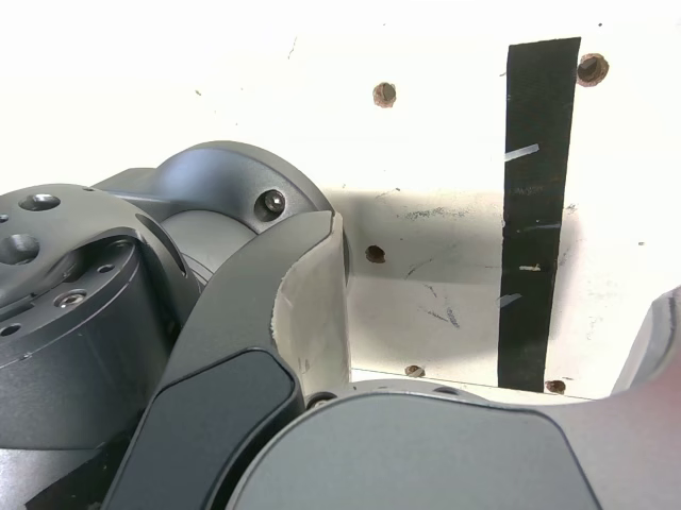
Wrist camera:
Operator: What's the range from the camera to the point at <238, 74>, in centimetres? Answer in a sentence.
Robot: Looking through the camera, the point at <238, 74> is about 16.3 cm away.
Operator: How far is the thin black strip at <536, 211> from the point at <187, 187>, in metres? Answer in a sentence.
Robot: The real-world distance between the thin black strip at <536, 211> and the point at <187, 187> is approximately 0.138 m.
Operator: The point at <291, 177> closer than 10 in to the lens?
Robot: yes
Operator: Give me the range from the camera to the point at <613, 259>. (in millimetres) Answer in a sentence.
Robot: The point at <613, 259> appears at a camera distance of 154 mm.
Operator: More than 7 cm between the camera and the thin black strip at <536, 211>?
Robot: yes
